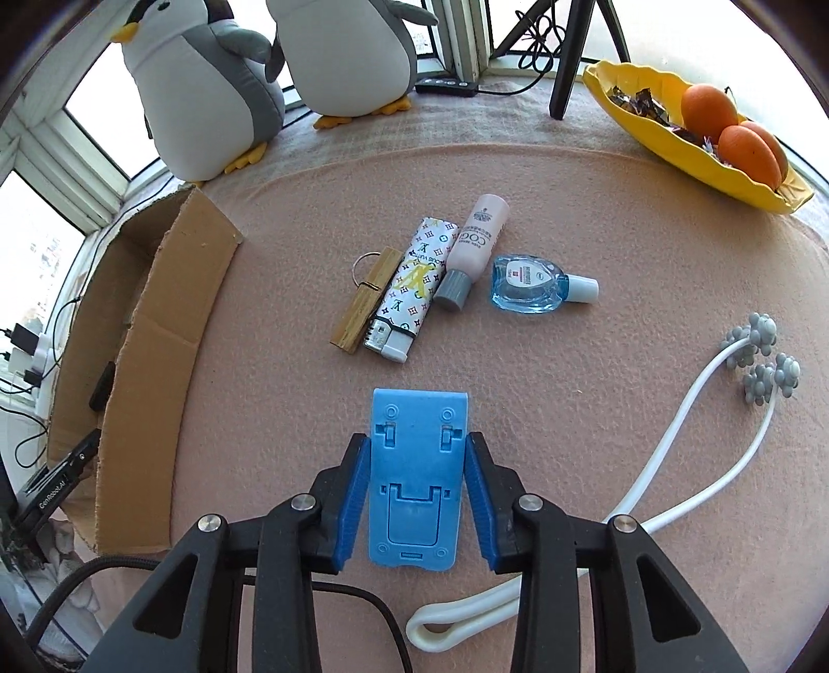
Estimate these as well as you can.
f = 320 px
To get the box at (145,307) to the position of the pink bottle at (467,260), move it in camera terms 7.2 inches right, 0.7 inches up and 0.7 inches forward.
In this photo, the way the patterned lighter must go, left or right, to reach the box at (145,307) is left.
